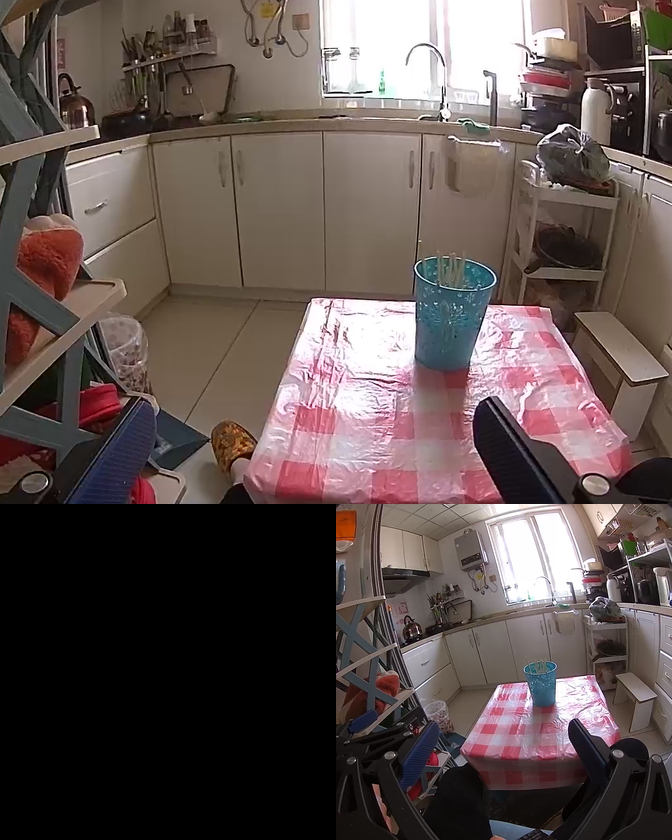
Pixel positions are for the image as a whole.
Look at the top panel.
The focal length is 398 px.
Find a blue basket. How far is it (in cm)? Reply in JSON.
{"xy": [453, 315], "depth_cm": 58.4}
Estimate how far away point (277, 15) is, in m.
1.628
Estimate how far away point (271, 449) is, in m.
0.492
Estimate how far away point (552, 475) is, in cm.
7.4
